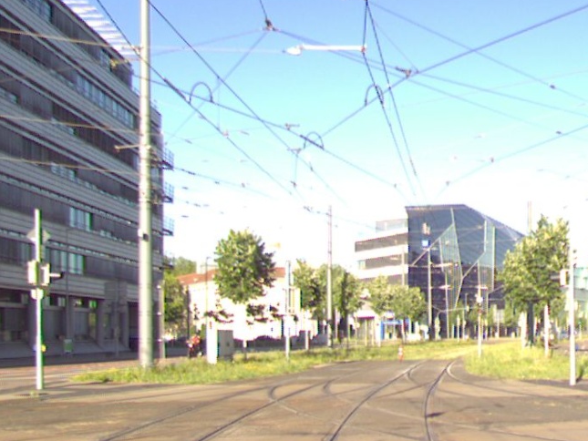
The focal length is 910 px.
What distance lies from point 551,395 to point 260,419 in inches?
359

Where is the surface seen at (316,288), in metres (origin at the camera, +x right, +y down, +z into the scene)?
(1.42, 3.81, 52.76)

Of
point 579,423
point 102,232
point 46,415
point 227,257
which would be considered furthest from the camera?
point 102,232

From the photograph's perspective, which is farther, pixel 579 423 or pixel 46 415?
pixel 46 415

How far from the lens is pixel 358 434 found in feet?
48.5

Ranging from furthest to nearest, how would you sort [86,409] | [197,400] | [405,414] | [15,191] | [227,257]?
[15,191] > [227,257] > [197,400] > [86,409] > [405,414]

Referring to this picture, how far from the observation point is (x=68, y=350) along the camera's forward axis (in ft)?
216

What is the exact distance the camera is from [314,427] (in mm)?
16268

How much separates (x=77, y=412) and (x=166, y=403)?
132 inches

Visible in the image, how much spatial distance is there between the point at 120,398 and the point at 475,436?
13332 millimetres

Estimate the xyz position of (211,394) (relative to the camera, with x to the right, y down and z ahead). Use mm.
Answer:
(-2379, 5108, 27666)

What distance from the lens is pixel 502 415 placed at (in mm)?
18378

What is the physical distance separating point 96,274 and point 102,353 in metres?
6.46

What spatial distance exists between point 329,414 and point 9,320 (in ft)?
150

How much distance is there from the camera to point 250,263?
135 feet

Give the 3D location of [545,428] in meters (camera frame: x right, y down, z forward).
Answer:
(4.29, 3.44, 14.87)

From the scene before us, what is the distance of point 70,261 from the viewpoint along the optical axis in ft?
224

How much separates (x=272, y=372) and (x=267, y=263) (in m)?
4.74

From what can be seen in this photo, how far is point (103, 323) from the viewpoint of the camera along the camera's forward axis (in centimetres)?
7518

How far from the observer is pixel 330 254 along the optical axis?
200 feet

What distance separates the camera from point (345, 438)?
14225 mm

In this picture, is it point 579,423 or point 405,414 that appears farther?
point 405,414

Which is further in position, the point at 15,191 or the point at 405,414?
the point at 15,191
